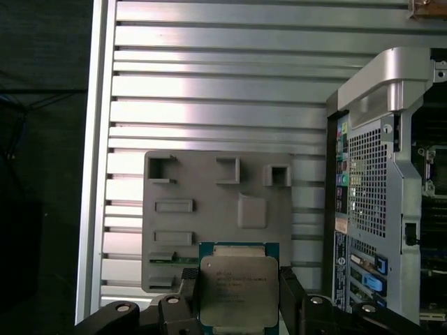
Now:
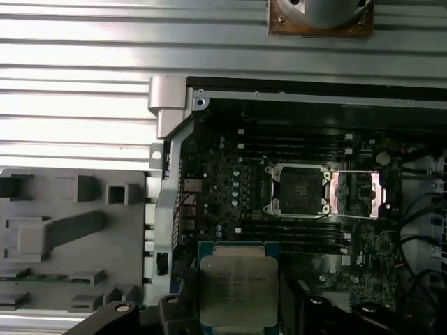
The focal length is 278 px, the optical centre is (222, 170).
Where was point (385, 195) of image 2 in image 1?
out of view
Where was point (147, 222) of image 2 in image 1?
[295, 205]
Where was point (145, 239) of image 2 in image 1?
[294, 222]
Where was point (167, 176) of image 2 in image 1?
[398, 149]
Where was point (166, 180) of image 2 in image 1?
[397, 152]
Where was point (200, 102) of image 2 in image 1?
[440, 74]
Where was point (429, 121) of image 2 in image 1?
out of view
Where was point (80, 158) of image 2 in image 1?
[223, 141]
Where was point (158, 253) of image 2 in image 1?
[406, 224]
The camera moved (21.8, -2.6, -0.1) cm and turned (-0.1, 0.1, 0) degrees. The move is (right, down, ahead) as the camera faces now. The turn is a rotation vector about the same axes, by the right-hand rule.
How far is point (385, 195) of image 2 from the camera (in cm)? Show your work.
Same point in image 1: out of view, so can't triangulate
Depth ≈ 33.8 cm
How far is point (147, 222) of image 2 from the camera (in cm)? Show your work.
Same point in image 1: (295, 205)
Lens distortion: small
Without the rotation = (295, 205) rotated by (0.1, -0.1, 0) degrees = (294, 204)
Disparity in x = 294 − 147 = 147 px
Pixels from centre = 294 − 222 = 72 px
Depth = (focal length × move right − pixels from centre × move ahead) ÷ disparity = (278 × 21.8 − 72 × (-0.1)) ÷ 147 = (6060.4 − (-7.2)) ÷ 147 = 6067.6 ÷ 147 = 41.3 cm
